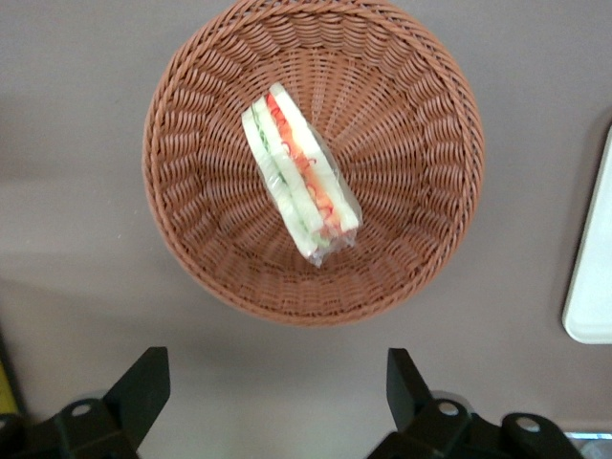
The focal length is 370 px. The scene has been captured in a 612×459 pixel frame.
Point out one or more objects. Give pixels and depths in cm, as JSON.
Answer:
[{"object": "sandwich", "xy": [301, 172], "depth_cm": 27.4}]

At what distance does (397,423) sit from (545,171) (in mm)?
338

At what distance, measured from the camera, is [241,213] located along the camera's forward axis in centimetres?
37.5

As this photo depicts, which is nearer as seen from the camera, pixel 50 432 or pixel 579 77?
pixel 50 432

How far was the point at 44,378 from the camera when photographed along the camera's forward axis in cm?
47.5

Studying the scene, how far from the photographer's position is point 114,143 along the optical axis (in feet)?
1.20

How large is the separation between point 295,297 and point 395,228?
0.12m

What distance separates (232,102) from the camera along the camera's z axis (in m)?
0.34

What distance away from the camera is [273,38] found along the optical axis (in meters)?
0.30

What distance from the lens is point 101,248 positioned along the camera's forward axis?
408 millimetres

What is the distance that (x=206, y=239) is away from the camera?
1.213 feet

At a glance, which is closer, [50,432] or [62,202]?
[50,432]

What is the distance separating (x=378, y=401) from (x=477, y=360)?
134 mm

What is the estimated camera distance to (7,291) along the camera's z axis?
430 millimetres

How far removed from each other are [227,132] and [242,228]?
0.10 m

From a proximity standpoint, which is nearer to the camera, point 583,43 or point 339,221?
point 339,221

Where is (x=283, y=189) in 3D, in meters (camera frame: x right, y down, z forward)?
(-0.019, -0.033, 0.278)

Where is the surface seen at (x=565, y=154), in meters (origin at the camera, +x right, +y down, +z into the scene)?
(0.251, -0.078, 0.360)
